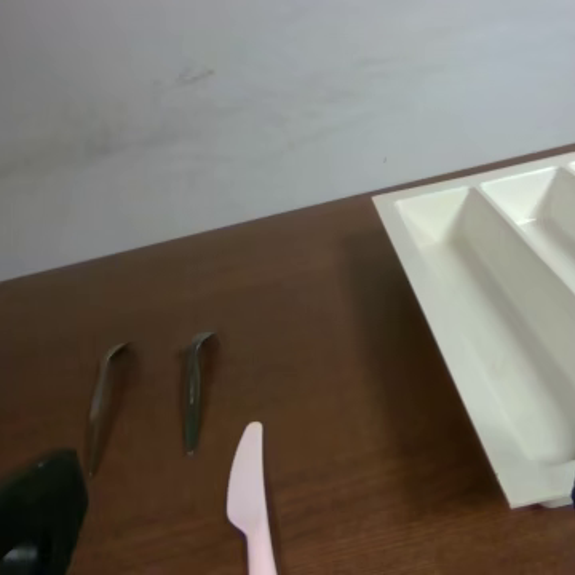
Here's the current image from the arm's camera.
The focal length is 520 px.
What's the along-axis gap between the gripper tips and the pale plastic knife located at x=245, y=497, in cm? Close to 13.9 cm.
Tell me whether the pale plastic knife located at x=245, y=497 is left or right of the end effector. My answer: left.
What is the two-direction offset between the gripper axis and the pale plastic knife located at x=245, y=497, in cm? It's 5.0 cm to the left and 16.1 cm down.
